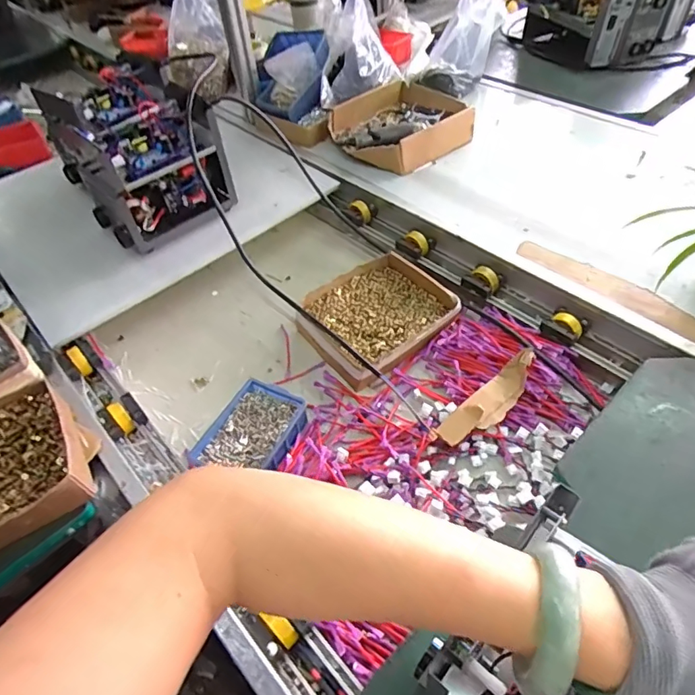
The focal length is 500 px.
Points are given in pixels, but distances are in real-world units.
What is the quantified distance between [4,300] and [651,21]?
4.766ft

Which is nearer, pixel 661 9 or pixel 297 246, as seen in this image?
pixel 297 246

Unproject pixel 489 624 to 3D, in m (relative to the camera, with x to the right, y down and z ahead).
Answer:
(0.065, 0.127, 0.227)

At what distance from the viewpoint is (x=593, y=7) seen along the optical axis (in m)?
1.20

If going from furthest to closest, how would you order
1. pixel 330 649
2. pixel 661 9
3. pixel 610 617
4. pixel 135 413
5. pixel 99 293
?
pixel 661 9 > pixel 99 293 > pixel 135 413 > pixel 330 649 > pixel 610 617

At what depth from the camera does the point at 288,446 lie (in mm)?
679

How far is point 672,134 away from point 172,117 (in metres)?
0.96

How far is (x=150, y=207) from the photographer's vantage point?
0.87 m

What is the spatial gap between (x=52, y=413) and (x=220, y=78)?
98.4 centimetres

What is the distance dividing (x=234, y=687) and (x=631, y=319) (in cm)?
106.8

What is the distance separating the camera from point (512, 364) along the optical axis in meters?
0.70

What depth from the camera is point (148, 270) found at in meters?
0.89

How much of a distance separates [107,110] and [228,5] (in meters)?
0.31

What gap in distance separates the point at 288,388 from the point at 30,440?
0.34 meters

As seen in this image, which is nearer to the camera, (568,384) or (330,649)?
(330,649)

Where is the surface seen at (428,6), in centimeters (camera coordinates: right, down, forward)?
(26.6, -112.1, 164.4)

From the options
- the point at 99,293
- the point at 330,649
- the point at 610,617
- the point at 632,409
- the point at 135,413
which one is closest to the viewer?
the point at 610,617

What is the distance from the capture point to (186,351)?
83.6cm

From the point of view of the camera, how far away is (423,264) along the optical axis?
2.871 feet

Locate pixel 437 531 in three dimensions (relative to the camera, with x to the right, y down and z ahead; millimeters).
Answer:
(47, 96, 259)

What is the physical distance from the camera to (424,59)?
1215 millimetres

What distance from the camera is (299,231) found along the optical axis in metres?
0.99

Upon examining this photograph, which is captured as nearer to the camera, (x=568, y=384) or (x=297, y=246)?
(x=568, y=384)
